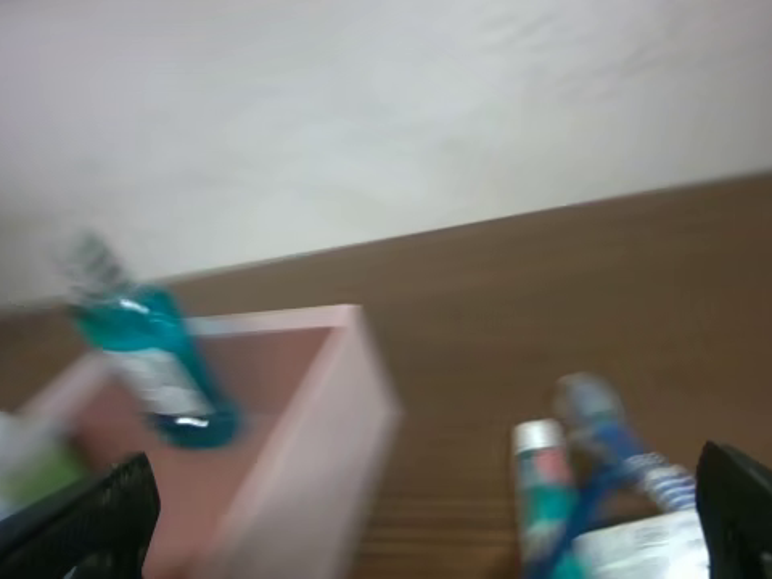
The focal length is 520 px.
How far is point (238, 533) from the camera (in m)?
0.206
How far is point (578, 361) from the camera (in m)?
0.368
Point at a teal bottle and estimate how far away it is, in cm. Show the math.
Pixel: (127, 314)
Edge pixels: (72, 243), (225, 445)
Size in pixels = √((225 - 72)² + (445 - 243)²) = 253 px
Real size ≈ 17.2 cm
Distance = focal length · real size / size in pixels = 520 · 17.2 / 253 = 35.4 cm
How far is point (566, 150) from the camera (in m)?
0.571
